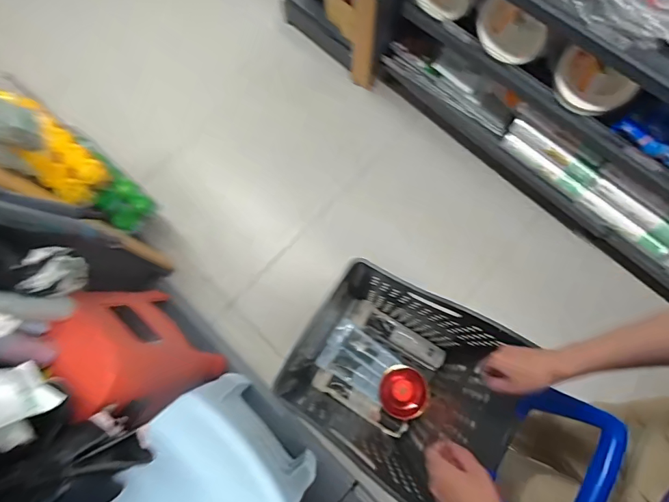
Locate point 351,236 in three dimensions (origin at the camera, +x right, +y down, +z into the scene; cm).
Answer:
(7.0, -6.2, 169.1)

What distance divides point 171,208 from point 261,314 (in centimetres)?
51.4

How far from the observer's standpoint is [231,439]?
81.2 centimetres

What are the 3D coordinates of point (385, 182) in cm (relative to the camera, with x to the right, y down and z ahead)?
(21.0, -28.1, 166.1)

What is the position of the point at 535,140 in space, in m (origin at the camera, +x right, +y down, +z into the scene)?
(0.673, -0.370, 1.348)

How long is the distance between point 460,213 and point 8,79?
1526 mm

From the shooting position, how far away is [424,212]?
166.9cm

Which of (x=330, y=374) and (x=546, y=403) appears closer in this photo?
(x=546, y=403)

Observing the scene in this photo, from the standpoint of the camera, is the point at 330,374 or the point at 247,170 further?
the point at 247,170

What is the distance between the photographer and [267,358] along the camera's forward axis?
140.1 centimetres

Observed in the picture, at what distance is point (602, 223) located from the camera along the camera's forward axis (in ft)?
4.430

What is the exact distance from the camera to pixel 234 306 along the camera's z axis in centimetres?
144.5

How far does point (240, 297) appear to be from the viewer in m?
1.471

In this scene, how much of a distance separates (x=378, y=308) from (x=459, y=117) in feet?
2.558

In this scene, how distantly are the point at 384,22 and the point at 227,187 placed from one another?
835 mm

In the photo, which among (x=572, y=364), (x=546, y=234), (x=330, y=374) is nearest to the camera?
(x=572, y=364)

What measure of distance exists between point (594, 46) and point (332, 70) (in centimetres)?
100.3

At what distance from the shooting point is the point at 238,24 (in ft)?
5.220

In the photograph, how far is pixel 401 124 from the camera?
5.407 feet

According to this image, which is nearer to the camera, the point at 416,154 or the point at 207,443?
the point at 207,443

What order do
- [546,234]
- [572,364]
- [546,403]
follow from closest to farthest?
[572,364] < [546,403] < [546,234]

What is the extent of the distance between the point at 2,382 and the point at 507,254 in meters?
1.558

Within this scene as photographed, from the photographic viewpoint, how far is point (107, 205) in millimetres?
1234
